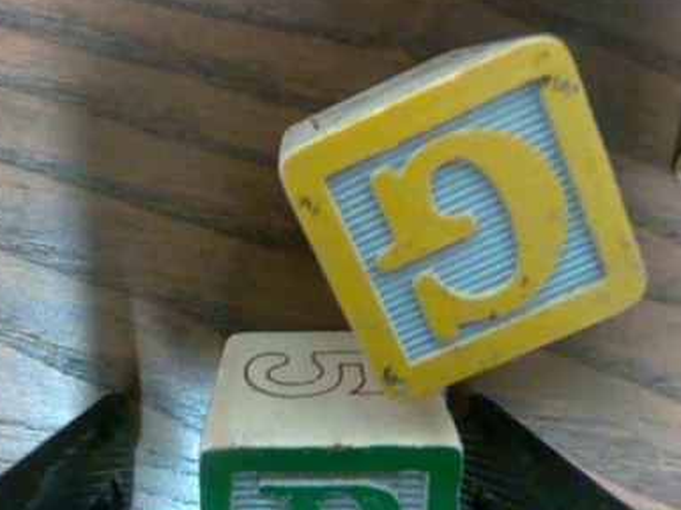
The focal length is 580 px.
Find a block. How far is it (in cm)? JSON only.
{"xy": [448, 179], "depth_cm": 5.7}
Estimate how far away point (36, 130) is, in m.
0.086
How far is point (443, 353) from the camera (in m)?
0.061
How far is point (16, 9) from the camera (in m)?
0.082
